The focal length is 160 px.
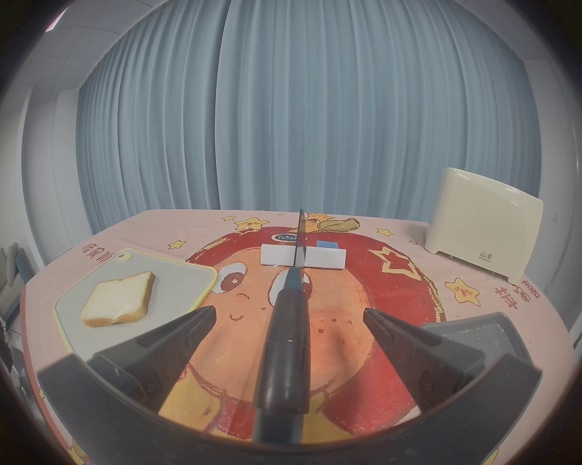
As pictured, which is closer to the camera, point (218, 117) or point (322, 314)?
point (322, 314)

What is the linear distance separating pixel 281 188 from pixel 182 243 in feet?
2.33

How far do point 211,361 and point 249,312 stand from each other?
5.8 cm

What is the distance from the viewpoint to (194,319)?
0.07 m

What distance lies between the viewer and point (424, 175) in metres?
0.74

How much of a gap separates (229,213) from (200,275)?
277mm

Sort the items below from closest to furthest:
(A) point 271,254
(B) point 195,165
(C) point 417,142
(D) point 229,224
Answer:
(A) point 271,254, (D) point 229,224, (C) point 417,142, (B) point 195,165

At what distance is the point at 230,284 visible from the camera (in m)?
0.18

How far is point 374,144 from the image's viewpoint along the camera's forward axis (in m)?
0.73

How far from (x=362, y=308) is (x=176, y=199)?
52.52 inches

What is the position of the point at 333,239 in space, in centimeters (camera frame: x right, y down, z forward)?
(7.9, 1.5, 29.0)

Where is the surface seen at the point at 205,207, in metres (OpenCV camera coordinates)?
(-0.581, -0.169, 0.991)

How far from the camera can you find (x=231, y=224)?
35.7cm

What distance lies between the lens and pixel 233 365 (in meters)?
0.09

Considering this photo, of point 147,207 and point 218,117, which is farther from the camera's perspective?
point 147,207

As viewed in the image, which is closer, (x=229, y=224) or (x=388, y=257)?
(x=388, y=257)

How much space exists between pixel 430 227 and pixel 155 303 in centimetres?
44.4

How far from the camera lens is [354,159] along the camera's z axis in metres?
0.77

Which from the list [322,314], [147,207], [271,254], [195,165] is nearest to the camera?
[322,314]

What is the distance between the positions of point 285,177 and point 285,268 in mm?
743

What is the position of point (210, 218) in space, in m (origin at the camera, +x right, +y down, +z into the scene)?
(-0.218, -0.036, 0.397)

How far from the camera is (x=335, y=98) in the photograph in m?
0.66

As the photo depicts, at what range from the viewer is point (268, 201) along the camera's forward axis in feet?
3.18
